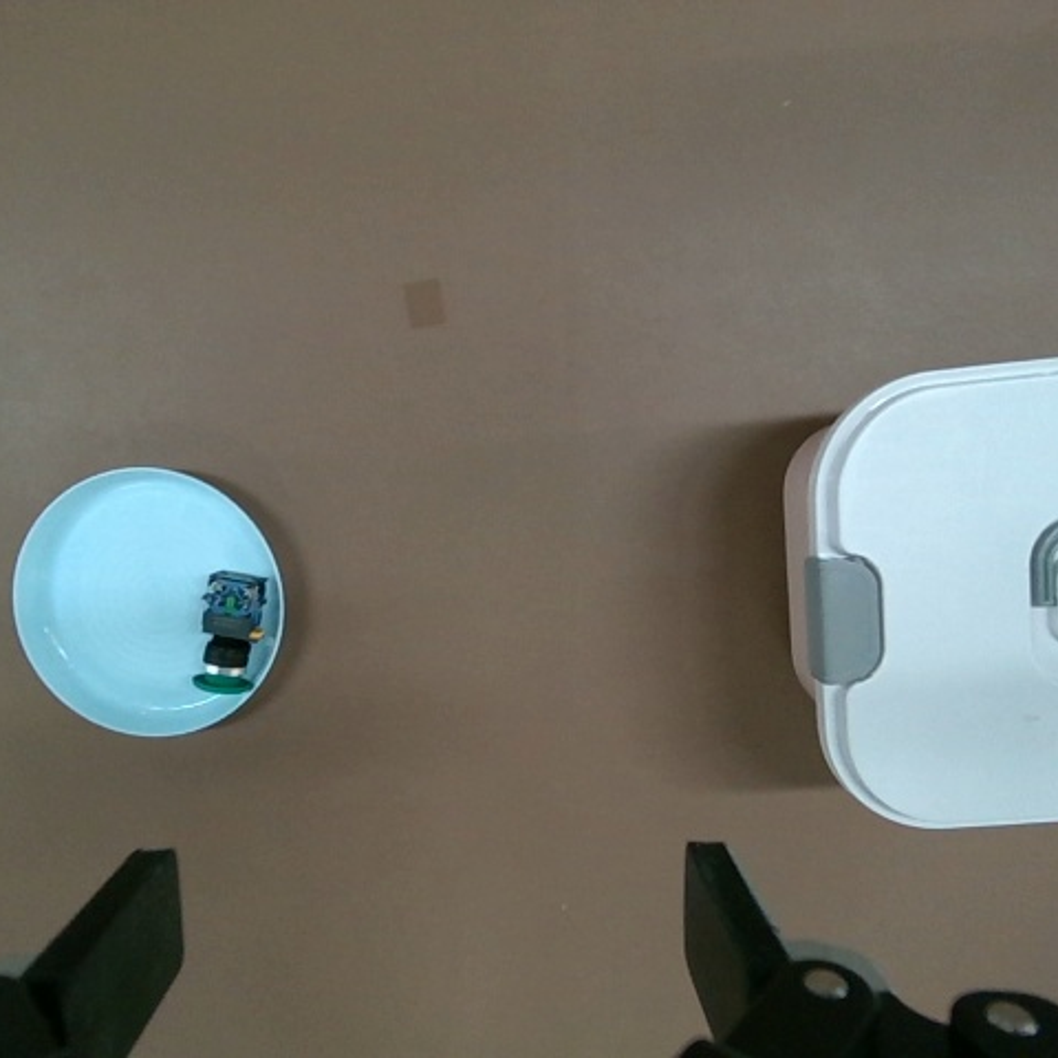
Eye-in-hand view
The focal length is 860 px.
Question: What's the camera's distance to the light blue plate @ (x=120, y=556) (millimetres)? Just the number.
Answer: 587

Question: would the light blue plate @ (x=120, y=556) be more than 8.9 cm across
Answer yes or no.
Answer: Yes

